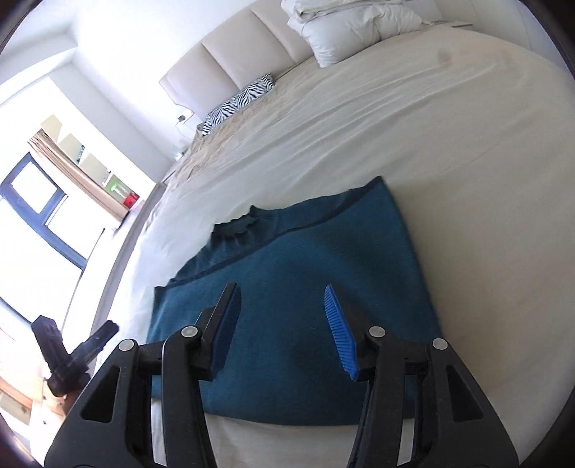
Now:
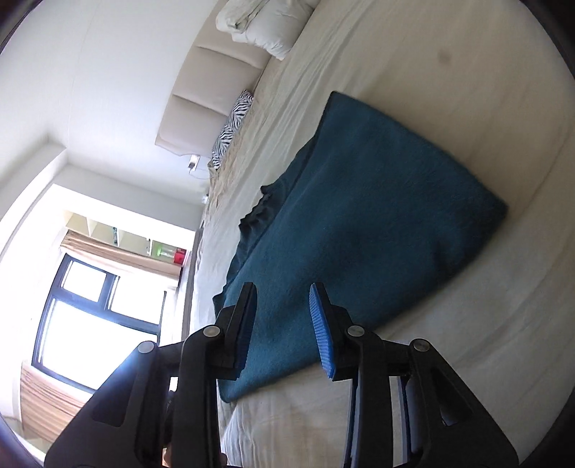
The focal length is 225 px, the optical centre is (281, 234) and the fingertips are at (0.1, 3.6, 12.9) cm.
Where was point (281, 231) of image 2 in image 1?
[257, 273]
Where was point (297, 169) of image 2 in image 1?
[300, 220]
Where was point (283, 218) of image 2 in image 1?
[263, 262]
